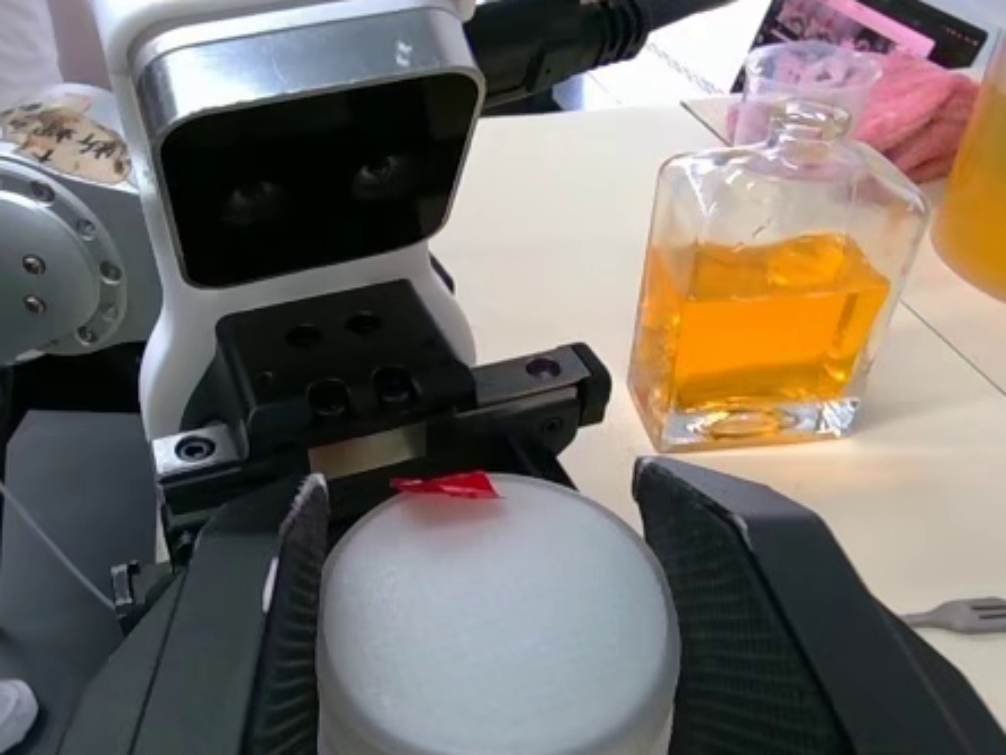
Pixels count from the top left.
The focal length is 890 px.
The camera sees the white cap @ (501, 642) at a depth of 8.6 centimeters.
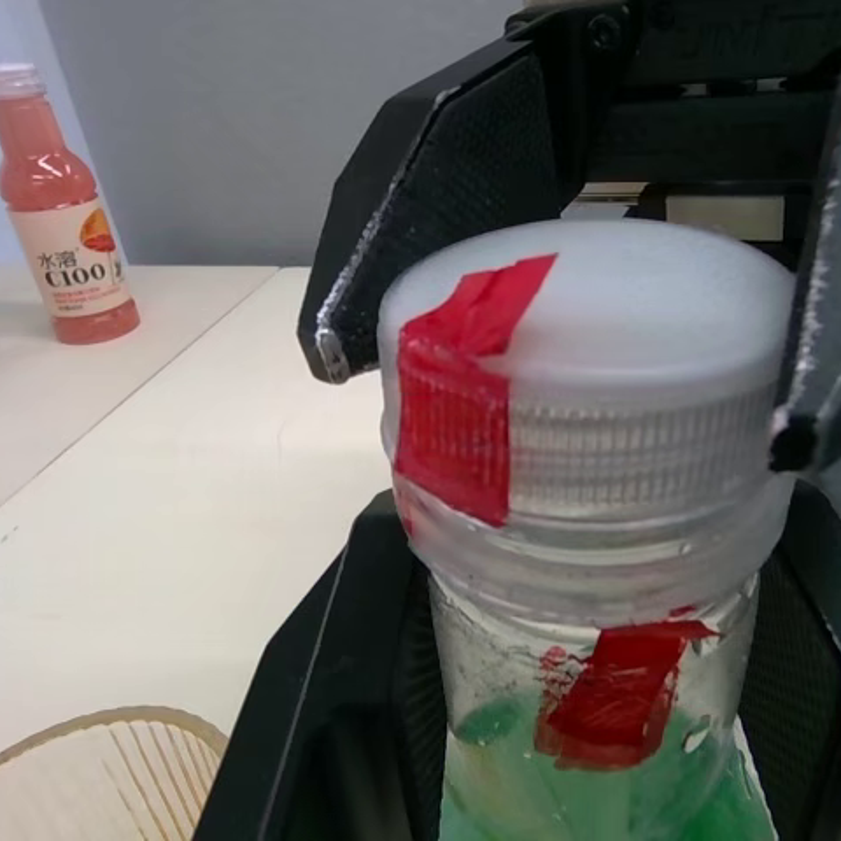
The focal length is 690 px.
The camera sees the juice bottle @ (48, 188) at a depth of 48.7 centimeters.
